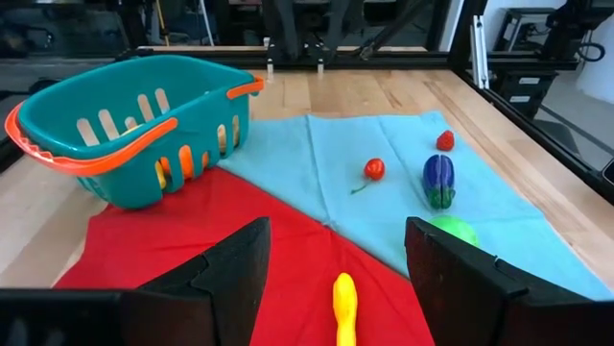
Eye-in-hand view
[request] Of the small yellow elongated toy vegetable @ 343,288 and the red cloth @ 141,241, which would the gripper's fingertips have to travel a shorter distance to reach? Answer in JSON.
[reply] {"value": "small yellow elongated toy vegetable"}
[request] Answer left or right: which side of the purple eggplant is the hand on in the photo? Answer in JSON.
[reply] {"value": "left"}
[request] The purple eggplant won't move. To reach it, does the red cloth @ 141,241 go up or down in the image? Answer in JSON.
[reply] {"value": "up"}
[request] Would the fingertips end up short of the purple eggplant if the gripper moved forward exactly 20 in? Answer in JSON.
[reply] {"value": false}
